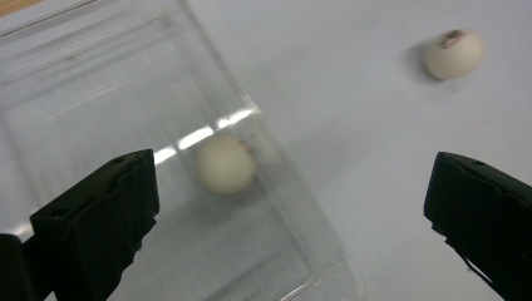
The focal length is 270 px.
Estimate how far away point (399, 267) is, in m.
0.20
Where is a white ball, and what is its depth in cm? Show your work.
Location: (454, 53)
Opposite edges: (454, 30), (454, 78)
Size in pixels = 78 - 30 = 48 px
True size ~ 3.7 cm
Distance = focal length * true size / size in pixels = 270 * 3.7 / 48 = 20.8 cm
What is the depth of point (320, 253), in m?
0.20
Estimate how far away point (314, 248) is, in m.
0.20
